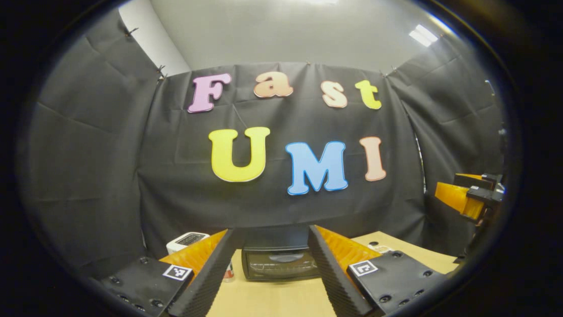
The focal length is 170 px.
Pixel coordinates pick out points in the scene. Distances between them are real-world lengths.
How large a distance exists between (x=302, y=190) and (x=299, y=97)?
67.6 cm

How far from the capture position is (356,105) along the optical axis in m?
1.036

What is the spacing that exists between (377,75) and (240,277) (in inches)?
74.79

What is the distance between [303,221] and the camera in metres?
0.846

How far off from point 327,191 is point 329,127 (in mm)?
445

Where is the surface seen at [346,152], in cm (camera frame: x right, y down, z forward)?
(41.0, -4.4, 95.7)

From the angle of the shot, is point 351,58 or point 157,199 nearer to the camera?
point 157,199

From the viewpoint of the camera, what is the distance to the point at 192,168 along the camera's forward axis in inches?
32.86

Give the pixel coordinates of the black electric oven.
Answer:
(278, 265)

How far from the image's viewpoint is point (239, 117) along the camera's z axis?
0.954 m

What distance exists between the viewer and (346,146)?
0.967 m

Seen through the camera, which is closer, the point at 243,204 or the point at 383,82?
the point at 243,204

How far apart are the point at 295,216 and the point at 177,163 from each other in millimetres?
779

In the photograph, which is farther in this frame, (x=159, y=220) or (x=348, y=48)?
(x=348, y=48)

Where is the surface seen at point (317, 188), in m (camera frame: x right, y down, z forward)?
(0.206, 0.193, 0.891)

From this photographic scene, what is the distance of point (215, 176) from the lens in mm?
842

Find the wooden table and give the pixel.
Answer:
[270, 306]

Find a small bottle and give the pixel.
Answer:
[228,272]

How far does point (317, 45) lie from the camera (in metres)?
1.652

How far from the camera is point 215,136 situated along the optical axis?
2.944ft
